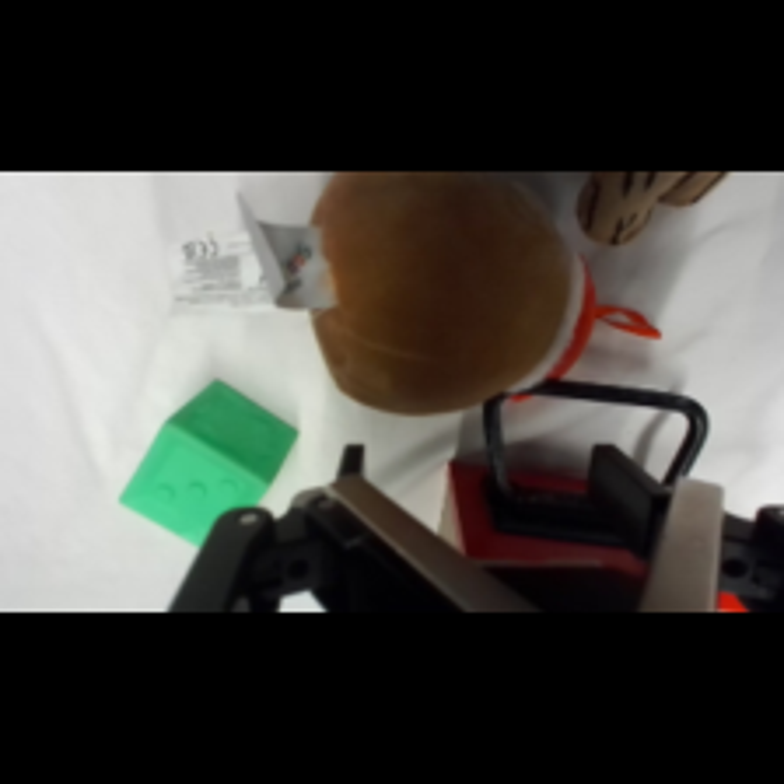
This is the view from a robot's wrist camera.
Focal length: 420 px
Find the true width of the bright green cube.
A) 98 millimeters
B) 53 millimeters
B) 53 millimeters
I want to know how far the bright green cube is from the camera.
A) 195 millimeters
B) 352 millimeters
A) 195 millimeters
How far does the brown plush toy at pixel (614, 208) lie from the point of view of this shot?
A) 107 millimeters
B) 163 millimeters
B) 163 millimeters
